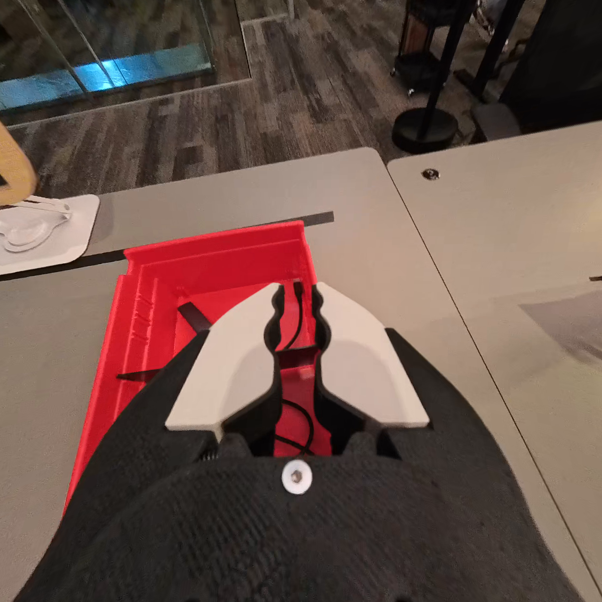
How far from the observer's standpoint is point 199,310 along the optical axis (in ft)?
1.197

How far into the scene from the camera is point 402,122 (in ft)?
5.231

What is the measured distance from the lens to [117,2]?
11.831 ft

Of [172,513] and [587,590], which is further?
[587,590]

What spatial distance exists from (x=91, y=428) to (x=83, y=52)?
14.885 feet

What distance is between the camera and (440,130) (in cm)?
153.2

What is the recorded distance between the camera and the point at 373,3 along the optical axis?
2.710m

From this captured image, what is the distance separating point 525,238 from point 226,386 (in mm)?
537

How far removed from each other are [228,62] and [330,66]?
98.7 centimetres

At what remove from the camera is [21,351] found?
14.11 inches

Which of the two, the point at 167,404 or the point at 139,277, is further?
the point at 139,277

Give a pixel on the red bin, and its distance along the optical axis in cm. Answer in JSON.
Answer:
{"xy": [211, 250], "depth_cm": 31.2}

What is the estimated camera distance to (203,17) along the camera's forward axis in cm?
239.0

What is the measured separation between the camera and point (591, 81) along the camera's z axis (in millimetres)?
670

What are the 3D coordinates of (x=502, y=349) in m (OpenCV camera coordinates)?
(0.271, 0.065, 0.340)

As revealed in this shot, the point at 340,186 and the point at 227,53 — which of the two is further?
the point at 227,53

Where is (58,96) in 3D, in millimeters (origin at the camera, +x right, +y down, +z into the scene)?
(-2176, -1836, 2266)

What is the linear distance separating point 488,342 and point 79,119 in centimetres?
318.0
